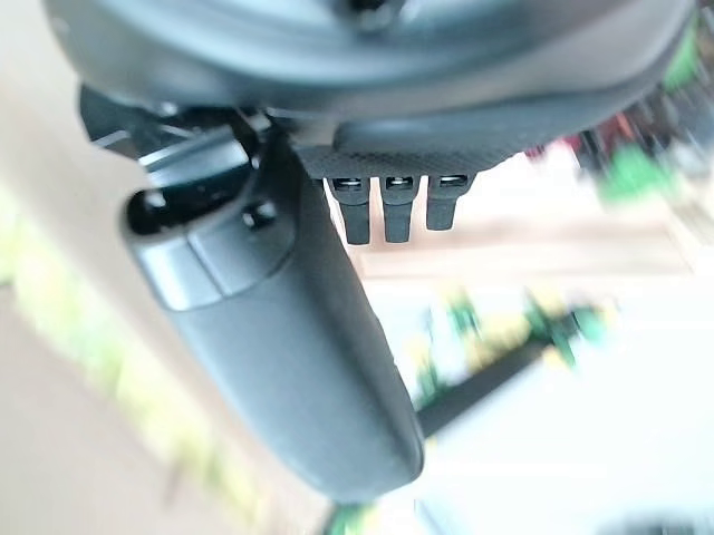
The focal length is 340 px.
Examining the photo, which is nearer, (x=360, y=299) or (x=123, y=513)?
(x=360, y=299)

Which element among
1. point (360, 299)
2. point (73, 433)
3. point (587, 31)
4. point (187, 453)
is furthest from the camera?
point (187, 453)

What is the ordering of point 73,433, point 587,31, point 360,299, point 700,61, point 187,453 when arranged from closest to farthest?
point 587,31 → point 360,299 → point 73,433 → point 187,453 → point 700,61

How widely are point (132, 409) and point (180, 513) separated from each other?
0.05 meters

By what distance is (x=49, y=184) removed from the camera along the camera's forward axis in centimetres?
9.5

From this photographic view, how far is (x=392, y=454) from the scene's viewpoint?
0.284ft

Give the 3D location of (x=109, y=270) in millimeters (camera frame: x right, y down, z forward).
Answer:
(-76, -2, 105)

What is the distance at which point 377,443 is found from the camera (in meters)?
0.08

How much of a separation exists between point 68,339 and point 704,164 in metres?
0.40

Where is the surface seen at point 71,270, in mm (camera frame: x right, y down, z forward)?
(-82, -2, 98)

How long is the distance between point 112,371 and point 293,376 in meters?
0.08

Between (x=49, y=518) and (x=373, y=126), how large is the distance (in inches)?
5.33

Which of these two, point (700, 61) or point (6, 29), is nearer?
point (6, 29)

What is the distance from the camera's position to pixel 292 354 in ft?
0.20

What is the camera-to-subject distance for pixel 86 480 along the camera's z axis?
10.1cm

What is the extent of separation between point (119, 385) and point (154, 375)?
0.40 inches

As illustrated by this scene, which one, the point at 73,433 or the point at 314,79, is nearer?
the point at 314,79

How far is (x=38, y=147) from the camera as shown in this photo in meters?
0.09

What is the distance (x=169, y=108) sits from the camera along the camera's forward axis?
0.05 m

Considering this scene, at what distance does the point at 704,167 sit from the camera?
9.96 inches

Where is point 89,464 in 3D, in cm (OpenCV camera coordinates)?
(-8.0, 5.7, 10.2)

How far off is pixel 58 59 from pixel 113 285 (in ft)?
0.21

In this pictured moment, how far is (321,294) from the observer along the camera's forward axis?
0.203 feet
